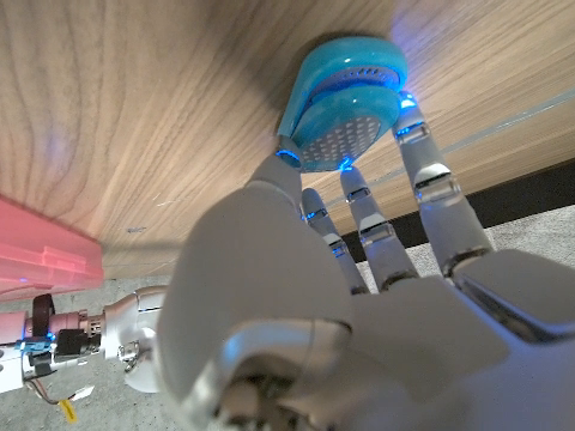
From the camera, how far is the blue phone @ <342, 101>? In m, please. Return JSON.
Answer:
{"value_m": 0.114}
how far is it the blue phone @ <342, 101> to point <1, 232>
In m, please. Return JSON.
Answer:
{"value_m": 0.245}
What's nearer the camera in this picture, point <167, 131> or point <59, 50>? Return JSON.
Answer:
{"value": "point <59, 50>"}
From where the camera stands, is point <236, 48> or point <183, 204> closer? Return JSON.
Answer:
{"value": "point <236, 48>"}
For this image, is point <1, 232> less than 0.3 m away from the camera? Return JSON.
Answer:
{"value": true}
